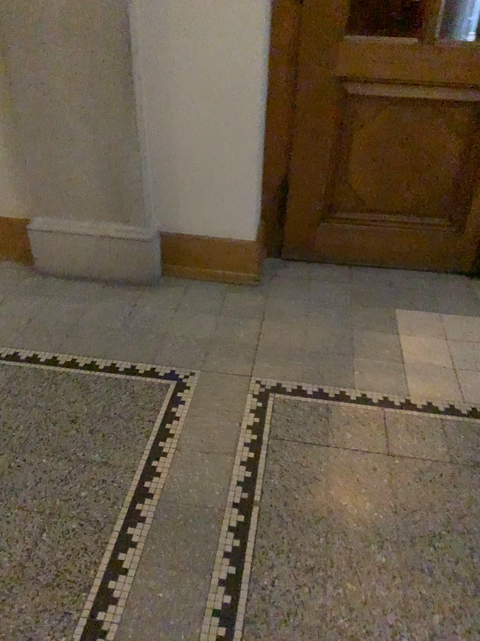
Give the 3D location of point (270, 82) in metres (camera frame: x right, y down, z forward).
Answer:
(0.14, -1.02, 2.35)

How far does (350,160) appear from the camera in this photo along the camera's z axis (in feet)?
8.30

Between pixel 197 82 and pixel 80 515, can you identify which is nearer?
pixel 80 515

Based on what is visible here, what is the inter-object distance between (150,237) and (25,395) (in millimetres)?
924

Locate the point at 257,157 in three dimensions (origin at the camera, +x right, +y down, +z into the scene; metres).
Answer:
(0.08, -0.71, 2.40)

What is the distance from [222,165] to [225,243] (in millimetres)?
378

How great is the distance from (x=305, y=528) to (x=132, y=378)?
0.88m

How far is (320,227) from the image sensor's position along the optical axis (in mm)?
2744

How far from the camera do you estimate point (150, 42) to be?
6.97 ft

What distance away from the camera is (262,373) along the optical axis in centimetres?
210

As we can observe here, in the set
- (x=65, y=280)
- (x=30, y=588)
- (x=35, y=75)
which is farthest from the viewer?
(x=65, y=280)

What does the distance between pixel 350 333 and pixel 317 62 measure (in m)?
1.19

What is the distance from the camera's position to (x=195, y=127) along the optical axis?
7.52 feet

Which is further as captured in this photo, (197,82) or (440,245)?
(440,245)

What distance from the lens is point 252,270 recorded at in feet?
8.59

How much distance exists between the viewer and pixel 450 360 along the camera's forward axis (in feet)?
7.16

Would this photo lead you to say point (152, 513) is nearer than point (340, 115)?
Yes

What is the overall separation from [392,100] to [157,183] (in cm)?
112

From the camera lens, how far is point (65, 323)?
2346mm

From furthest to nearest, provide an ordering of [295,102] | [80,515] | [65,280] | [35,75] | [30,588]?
[65,280], [295,102], [35,75], [80,515], [30,588]

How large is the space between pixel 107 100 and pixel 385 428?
5.53 feet

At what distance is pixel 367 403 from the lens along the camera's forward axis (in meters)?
1.97

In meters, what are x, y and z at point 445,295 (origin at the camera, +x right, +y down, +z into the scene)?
(1.02, -0.09, 2.61)
